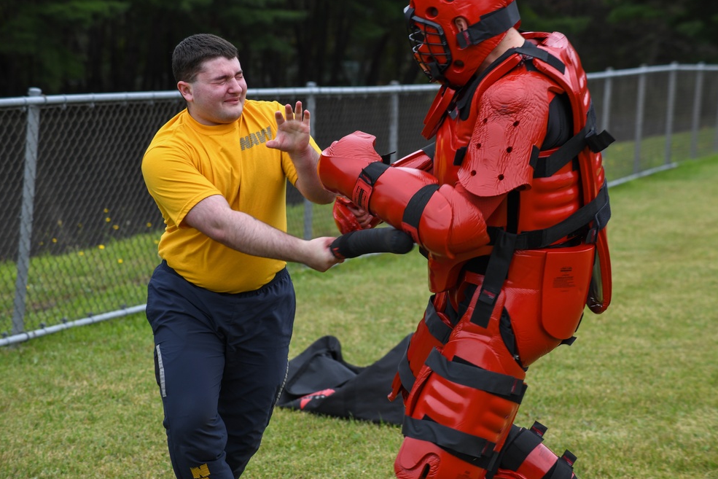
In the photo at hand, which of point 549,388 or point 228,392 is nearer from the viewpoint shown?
point 228,392

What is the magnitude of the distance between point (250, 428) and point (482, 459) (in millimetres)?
1619

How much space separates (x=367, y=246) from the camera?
17.2ft

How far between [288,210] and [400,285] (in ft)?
7.73

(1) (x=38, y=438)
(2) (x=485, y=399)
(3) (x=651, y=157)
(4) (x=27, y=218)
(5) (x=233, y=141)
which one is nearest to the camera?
(2) (x=485, y=399)

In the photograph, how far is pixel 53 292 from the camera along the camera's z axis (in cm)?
1384

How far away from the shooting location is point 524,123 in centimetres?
500

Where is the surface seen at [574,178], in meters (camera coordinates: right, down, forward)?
(0.73, -0.21, 5.48)

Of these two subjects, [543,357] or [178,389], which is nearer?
[178,389]

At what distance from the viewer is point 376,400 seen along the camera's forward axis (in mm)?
9594

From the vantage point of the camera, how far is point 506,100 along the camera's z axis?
16.5 ft

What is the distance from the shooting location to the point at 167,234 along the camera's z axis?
6810mm

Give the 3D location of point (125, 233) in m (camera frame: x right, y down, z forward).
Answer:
(-2.23, -0.06, 15.42)

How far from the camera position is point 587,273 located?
5.68 meters

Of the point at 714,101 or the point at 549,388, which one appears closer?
the point at 549,388

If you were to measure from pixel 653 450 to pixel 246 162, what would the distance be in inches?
124

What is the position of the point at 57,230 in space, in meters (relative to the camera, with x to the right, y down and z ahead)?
(-3.11, -0.10, 16.72)

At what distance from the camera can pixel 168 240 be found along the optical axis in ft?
22.2

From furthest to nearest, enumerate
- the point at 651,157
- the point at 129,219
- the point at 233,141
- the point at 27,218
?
the point at 651,157, the point at 129,219, the point at 27,218, the point at 233,141

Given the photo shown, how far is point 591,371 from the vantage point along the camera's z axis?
36.1 feet

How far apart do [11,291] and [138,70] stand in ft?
120

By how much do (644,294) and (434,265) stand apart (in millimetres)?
9199

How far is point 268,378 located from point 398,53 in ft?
161
